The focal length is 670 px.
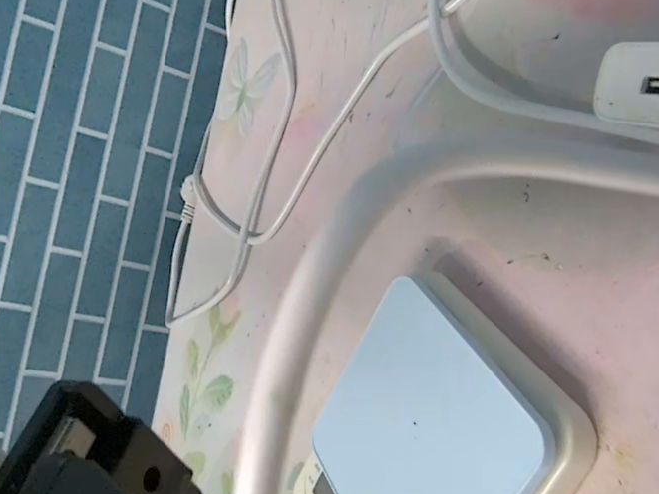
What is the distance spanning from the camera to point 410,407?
37.6cm

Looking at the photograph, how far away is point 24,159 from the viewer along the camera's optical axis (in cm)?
65.4

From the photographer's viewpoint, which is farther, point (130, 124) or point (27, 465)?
point (130, 124)

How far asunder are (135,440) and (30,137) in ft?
1.917

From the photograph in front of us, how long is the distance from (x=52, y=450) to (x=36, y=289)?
0.583m

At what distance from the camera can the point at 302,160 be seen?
0.553 metres

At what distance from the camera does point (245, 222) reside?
597 millimetres

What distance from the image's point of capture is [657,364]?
0.318 metres

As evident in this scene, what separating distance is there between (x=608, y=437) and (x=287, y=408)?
0.964ft

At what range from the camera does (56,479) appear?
138mm

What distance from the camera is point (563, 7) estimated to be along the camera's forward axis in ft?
1.249

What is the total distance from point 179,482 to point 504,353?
0.222 m

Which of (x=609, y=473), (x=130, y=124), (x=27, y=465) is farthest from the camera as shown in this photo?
(x=130, y=124)

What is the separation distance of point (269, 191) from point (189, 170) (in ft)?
0.695

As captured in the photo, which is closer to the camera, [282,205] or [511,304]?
[511,304]

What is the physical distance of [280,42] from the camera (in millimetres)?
616

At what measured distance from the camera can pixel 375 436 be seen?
393 mm

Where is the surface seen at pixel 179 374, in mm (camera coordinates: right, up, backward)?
(-152, -117, -666)

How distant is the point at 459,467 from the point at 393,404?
2.00 inches

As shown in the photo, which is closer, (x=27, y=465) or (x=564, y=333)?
(x=27, y=465)

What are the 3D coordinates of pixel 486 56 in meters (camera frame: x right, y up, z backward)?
(0.091, 0.109, -0.418)

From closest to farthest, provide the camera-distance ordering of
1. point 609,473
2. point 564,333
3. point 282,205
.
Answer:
point 609,473
point 564,333
point 282,205

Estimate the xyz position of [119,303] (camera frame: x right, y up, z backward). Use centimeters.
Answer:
(-23.7, -5.8, -73.0)
